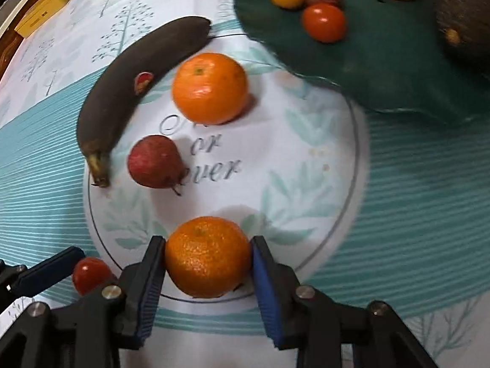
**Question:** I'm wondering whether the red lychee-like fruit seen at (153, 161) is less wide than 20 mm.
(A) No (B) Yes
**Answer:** A

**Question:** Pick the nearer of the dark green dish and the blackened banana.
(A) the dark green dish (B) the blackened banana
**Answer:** A

